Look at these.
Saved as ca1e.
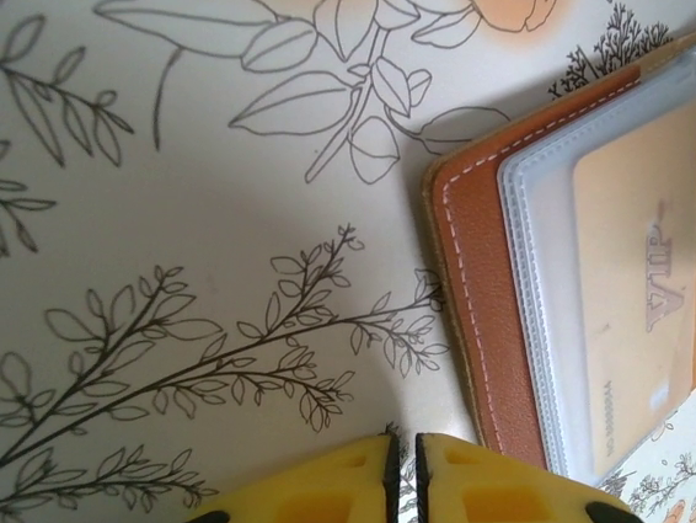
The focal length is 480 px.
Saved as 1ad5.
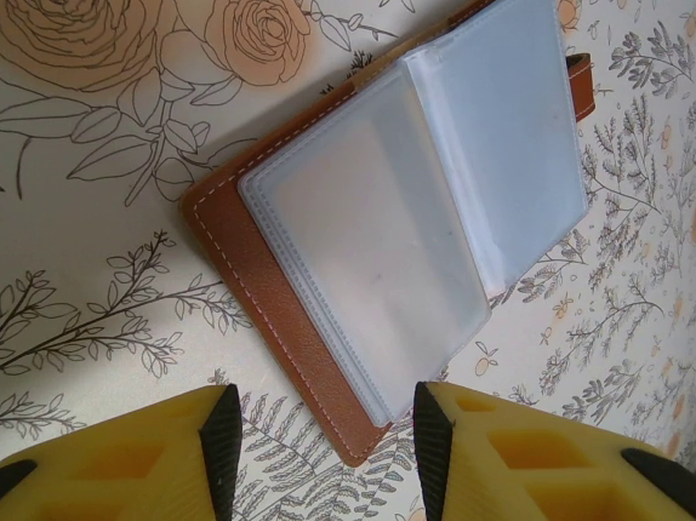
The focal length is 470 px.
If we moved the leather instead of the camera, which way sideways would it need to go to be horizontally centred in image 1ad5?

right

